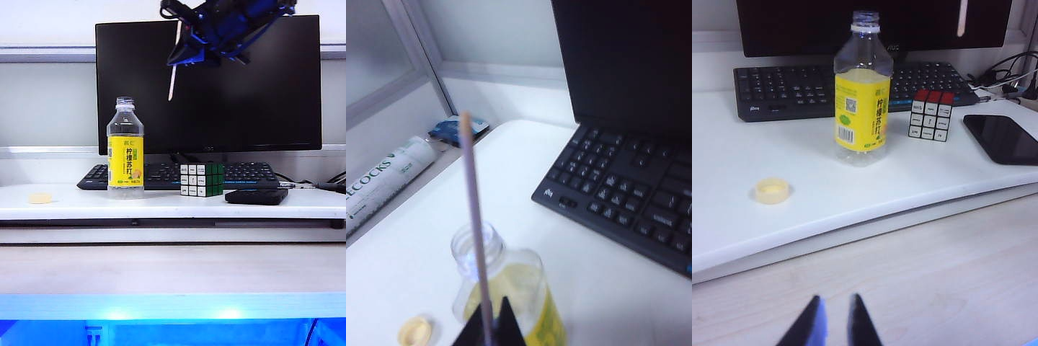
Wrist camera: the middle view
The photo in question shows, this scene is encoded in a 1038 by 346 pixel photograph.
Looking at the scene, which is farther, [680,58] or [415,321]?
[415,321]

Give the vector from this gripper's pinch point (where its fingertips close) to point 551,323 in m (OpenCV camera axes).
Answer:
(0.030, 0.074, 0.145)

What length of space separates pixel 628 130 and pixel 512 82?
11.25 inches

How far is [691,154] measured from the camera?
1.204 feet

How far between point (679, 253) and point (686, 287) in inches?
1.26

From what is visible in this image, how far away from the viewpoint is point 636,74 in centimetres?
34.0

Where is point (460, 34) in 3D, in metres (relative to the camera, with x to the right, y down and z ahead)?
(-0.116, -0.274, 0.652)

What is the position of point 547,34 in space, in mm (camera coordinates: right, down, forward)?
(44, -215, 508)

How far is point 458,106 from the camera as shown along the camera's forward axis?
81.8cm

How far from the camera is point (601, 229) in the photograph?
0.377 m

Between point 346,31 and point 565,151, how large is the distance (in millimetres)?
488

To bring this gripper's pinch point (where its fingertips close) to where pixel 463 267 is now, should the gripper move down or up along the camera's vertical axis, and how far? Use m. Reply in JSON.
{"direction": "down", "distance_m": 0.020}

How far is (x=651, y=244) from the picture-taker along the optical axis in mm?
336

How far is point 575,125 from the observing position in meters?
0.576

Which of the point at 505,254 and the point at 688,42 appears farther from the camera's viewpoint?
the point at 688,42

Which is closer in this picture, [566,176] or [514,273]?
[514,273]

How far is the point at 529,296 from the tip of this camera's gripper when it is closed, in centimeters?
12.5

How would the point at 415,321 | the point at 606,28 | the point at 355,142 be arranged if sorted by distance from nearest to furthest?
the point at 606,28, the point at 415,321, the point at 355,142

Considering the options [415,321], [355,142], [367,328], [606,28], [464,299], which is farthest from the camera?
[355,142]

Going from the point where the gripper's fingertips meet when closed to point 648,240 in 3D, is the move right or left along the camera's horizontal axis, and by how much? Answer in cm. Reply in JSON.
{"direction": "right", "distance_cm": 14.1}

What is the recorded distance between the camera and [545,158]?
533 millimetres

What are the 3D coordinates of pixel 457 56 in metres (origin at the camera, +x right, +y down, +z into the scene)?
(-0.132, -0.249, 0.708)

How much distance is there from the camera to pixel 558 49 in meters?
0.513

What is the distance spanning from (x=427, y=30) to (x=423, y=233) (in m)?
0.459

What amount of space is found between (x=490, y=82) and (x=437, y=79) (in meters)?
0.196

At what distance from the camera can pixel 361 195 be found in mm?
613

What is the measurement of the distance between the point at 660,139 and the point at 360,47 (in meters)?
0.591
